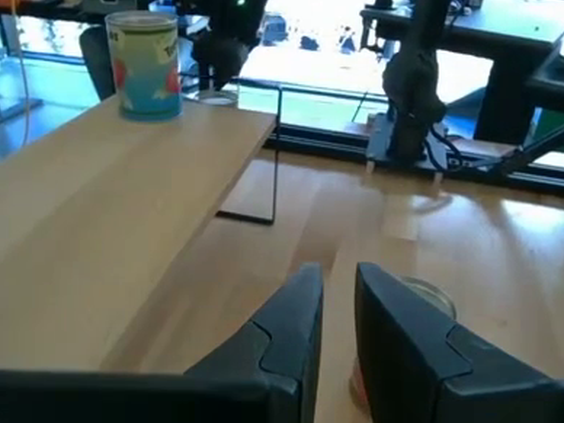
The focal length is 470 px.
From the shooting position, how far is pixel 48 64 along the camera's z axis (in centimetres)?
376.2

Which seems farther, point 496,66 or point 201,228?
point 496,66

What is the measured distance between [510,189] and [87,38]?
2249 mm

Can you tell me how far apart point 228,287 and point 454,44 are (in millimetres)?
844

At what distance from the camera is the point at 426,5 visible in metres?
0.637

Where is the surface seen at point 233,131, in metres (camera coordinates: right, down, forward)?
(-0.050, -0.082, 0.483)

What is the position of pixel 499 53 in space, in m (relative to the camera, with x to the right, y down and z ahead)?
(0.479, -0.349, 1.017)

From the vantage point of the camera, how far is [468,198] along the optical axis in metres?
0.691

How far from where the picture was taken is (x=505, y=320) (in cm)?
48.2

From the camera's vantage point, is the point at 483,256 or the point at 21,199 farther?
the point at 483,256

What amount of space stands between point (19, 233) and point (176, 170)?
0.131m

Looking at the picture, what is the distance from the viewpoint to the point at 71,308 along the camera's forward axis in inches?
10.39

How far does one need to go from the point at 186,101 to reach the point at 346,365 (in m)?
0.337

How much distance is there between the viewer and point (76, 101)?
316.9 centimetres

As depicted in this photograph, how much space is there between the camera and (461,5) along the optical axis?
1.170 m

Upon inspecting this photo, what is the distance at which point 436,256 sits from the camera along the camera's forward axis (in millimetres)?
570

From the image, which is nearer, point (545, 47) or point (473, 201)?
point (473, 201)

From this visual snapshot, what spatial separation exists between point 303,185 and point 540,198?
0.361 m

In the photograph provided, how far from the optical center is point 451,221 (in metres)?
0.635

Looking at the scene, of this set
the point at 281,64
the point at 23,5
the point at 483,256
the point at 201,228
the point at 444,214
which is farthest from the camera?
the point at 281,64

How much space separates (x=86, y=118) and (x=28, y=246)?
218 millimetres

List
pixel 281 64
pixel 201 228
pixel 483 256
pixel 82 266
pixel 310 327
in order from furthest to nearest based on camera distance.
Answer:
1. pixel 281 64
2. pixel 483 256
3. pixel 201 228
4. pixel 82 266
5. pixel 310 327

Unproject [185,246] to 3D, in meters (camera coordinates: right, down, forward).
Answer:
(-0.066, 0.024, 0.323)
